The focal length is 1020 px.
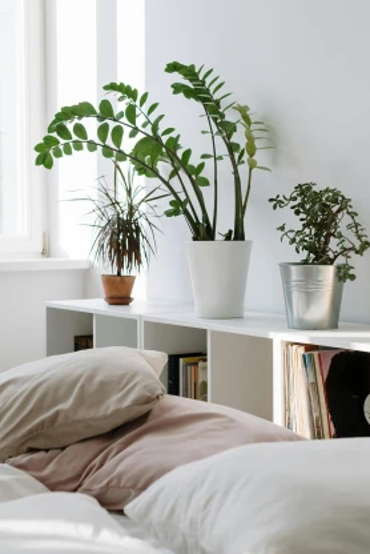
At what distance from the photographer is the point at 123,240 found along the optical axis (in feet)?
12.1

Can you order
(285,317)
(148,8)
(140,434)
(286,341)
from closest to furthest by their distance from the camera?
(140,434) → (286,341) → (285,317) → (148,8)

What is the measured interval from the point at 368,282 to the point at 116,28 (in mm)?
1744

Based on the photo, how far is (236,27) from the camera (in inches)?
134

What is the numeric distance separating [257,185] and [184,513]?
2.07m

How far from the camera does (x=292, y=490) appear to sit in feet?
4.19

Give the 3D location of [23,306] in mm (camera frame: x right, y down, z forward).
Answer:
(-689, 127, 4352)

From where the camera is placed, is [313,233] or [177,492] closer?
[177,492]

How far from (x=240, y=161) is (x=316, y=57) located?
15.3 inches

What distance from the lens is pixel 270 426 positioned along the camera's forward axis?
1904 millimetres

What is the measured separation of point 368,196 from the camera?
2.91 metres

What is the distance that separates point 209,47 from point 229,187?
0.50 metres

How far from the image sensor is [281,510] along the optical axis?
1240mm

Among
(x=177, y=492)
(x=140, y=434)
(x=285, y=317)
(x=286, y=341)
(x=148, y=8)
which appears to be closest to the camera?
(x=177, y=492)

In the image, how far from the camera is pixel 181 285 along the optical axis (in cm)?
377

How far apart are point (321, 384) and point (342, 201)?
0.54 meters

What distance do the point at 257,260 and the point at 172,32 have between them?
97 cm

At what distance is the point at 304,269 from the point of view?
2737 millimetres

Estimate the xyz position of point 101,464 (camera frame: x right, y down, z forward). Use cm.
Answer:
(-15, 33, 180)

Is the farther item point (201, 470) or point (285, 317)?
point (285, 317)

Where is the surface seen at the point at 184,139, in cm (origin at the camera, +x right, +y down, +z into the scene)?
(0, -50, 370)

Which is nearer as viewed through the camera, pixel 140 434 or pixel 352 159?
pixel 140 434

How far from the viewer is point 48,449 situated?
6.22 ft
